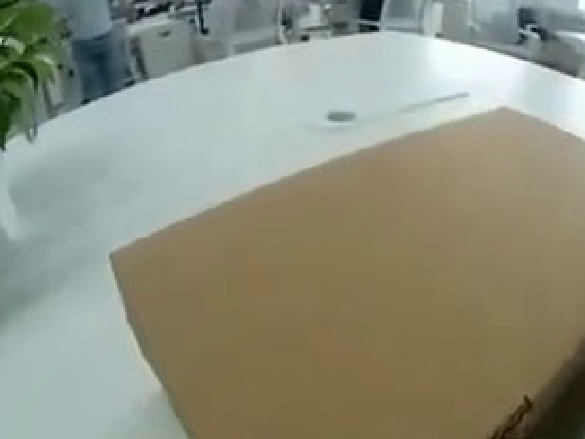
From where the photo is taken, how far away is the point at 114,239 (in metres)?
0.349

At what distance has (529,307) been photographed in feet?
0.385

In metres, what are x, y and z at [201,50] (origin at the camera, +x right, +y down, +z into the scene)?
(-0.734, -1.334, 2.908)

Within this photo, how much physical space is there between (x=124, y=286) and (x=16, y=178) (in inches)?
22.03

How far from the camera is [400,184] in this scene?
188 millimetres

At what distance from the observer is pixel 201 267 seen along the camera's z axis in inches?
5.96

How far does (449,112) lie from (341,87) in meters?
0.191

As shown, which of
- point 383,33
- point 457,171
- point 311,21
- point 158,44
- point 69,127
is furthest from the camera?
point 311,21

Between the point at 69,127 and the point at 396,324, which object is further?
the point at 69,127

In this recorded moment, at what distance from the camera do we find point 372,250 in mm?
150

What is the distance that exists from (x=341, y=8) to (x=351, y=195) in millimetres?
4130

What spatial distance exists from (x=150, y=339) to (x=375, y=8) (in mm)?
3335

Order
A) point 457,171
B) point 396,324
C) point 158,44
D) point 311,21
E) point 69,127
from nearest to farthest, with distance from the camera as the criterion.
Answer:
point 396,324
point 457,171
point 69,127
point 158,44
point 311,21

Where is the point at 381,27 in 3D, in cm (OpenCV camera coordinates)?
(64.6, -155.4, 290.0)

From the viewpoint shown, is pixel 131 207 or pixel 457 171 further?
pixel 131 207

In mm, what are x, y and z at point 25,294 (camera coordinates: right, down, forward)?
(-245, 55, 302)

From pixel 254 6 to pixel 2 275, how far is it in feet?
9.392

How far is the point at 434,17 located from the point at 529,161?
4664mm

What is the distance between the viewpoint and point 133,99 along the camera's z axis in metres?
0.770

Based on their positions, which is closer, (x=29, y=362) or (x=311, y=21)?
(x=29, y=362)

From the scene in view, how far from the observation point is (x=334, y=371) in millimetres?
107

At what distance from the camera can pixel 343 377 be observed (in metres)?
0.106

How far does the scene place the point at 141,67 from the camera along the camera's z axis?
281.5 centimetres
